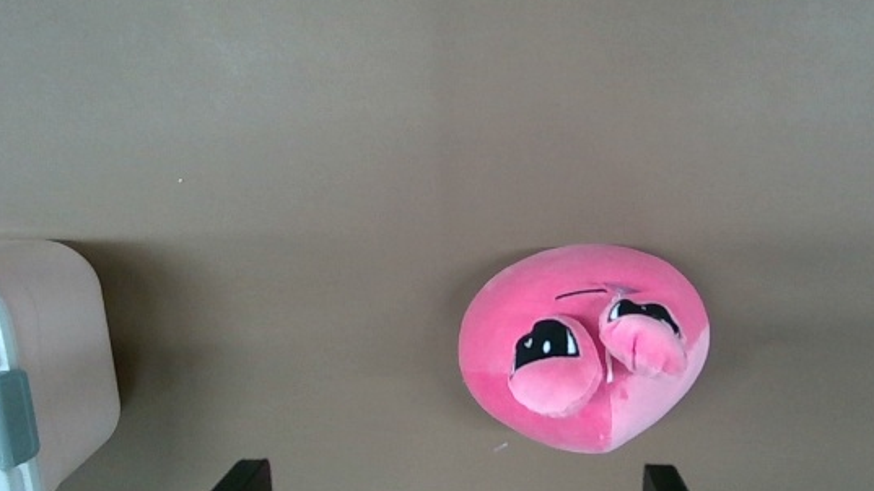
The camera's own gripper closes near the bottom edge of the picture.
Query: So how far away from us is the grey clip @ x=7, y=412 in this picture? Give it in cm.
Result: 41.4 cm.
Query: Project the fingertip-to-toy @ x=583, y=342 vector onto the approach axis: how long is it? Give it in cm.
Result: 20.5 cm.
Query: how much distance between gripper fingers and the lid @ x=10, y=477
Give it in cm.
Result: 43.3 cm.
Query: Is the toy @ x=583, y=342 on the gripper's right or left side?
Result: Right.
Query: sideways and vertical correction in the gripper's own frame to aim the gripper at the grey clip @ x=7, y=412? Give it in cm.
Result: 31.7 cm to the left and 7.6 cm down.
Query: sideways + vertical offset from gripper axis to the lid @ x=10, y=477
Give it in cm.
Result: 32.6 cm to the left and 12.5 cm down.
